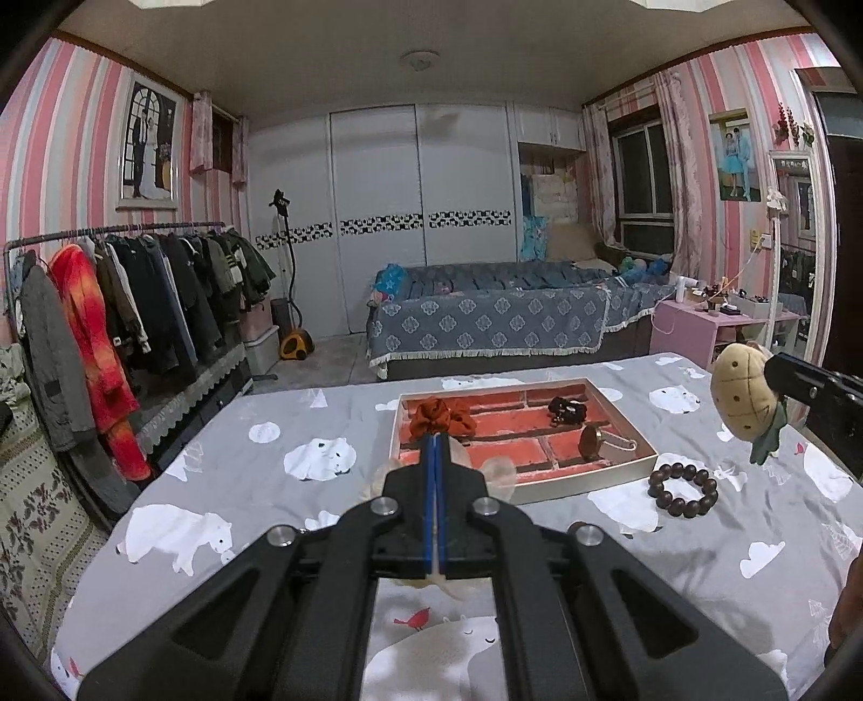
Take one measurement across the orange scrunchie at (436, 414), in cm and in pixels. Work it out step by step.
True size ≈ 8.5 cm
Edges: (411, 420), (470, 415)
Apparent size = √((470 − 411)² + (420 − 415)²) = 59 px
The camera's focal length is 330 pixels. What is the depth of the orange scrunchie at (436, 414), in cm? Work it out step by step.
Distance from the camera = focal length × true size ÷ apparent size = 330 × 8.5 ÷ 59 = 47.5 cm
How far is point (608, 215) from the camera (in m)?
2.948
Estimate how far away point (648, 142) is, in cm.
224.2
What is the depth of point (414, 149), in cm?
303.2
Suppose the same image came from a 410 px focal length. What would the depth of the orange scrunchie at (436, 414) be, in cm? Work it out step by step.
Distance from the camera = focal length × true size ÷ apparent size = 410 × 8.5 ÷ 59 = 59.1 cm
